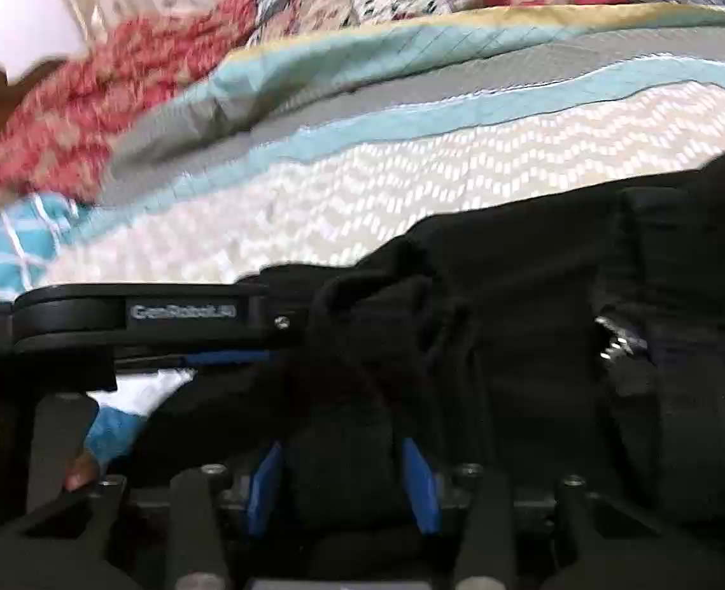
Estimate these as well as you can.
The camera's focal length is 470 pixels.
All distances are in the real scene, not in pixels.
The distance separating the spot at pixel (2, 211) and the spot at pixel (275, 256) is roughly 797 mm.
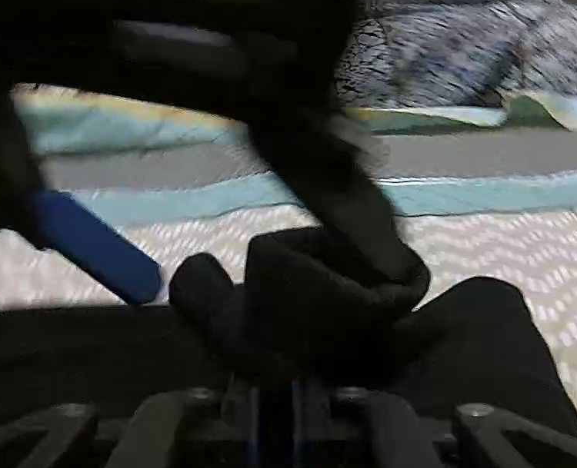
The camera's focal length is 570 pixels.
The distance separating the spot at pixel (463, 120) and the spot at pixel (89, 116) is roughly 461 mm.
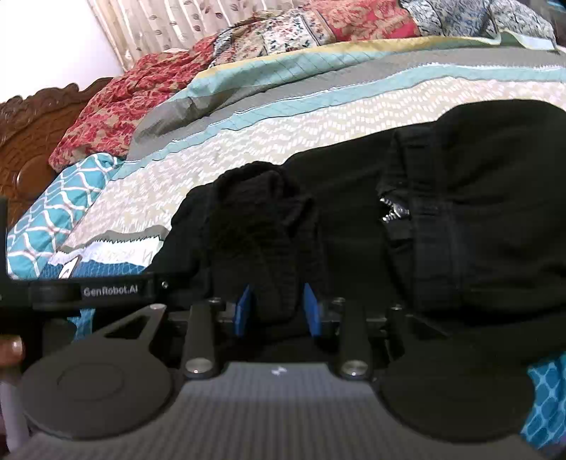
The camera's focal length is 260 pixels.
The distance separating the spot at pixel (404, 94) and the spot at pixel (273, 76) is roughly 357 mm.
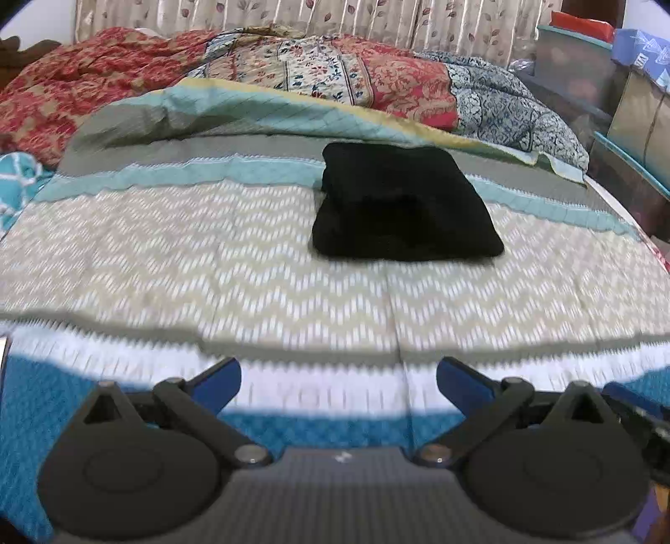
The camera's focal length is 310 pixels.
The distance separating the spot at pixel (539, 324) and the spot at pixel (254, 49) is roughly 907 mm.
